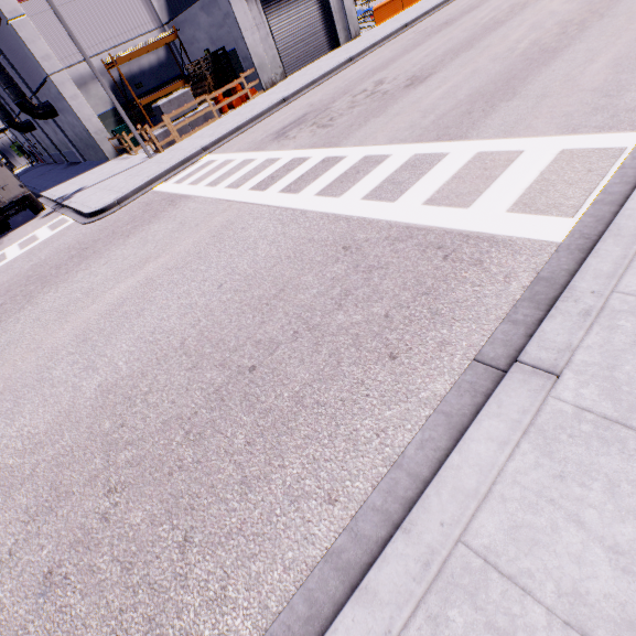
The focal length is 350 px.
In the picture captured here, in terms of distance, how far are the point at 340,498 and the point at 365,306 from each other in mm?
2420

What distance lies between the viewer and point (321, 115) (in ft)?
43.5

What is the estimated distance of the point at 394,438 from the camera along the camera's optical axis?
3176 mm

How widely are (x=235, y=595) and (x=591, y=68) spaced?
36.1ft

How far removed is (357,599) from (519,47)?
1395 centimetres

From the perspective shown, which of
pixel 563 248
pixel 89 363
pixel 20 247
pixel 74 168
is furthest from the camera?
pixel 74 168

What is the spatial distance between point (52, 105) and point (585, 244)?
1306 inches

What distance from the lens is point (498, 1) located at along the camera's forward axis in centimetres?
1705

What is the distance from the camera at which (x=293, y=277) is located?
579cm

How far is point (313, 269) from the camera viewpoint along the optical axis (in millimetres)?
5748

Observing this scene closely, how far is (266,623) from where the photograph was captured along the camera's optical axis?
249 cm

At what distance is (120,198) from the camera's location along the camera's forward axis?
46.1ft

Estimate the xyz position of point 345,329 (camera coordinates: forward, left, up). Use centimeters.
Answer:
(446, -35, -15)

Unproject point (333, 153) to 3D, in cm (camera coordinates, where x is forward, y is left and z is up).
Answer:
(959, -42, 437)

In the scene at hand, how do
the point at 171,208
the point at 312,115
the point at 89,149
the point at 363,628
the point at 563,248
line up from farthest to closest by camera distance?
the point at 89,149, the point at 312,115, the point at 171,208, the point at 563,248, the point at 363,628

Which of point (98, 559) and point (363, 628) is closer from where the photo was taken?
point (363, 628)

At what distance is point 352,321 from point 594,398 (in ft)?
8.47

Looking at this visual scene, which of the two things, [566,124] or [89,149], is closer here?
[566,124]

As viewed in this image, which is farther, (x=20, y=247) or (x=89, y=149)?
(x=89, y=149)

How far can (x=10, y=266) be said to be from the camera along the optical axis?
529 inches

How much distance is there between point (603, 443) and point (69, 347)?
8.05 meters

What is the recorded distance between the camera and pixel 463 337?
12.2ft

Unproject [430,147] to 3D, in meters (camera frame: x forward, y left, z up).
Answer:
(7.64, -2.40, 3.63)
